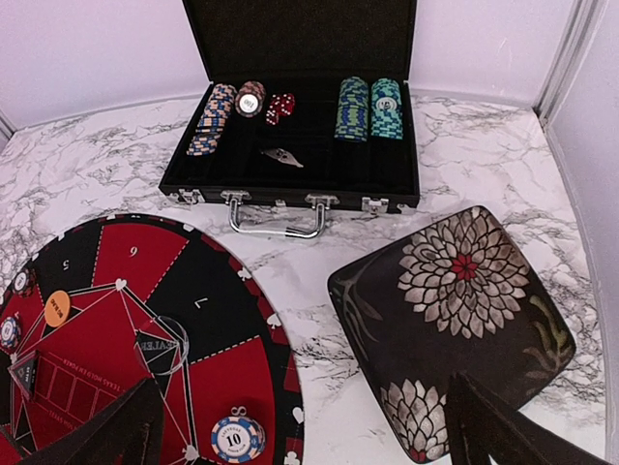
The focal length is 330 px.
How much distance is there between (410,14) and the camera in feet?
1.115

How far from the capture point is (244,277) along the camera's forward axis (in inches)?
13.22

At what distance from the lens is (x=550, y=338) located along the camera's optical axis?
0.244 meters

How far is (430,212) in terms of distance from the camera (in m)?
0.351

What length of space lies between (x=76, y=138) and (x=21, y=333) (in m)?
0.372

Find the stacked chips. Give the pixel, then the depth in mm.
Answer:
[353, 108], 389 mm

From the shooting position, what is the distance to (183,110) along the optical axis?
0.499 metres

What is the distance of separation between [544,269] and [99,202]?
578 mm

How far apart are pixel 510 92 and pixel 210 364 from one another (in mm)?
579

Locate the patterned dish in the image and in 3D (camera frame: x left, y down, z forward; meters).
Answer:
(455, 310), at (-0.145, 0.075, 0.285)

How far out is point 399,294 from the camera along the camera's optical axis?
0.301 m

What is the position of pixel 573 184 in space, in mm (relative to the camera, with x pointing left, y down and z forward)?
(-372, -62, 349)

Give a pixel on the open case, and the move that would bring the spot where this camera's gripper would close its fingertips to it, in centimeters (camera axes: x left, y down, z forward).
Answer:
(300, 39), offset (0.2, -30.9, 30.7)

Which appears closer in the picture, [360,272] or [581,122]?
[360,272]

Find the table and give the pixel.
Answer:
(97, 165)

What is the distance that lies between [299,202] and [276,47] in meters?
0.231

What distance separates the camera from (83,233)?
395mm

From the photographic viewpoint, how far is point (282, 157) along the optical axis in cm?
40.6

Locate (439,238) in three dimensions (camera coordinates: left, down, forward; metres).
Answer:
(-0.139, 0.009, 0.316)

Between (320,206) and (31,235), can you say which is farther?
(31,235)

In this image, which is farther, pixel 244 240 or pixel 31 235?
pixel 31 235
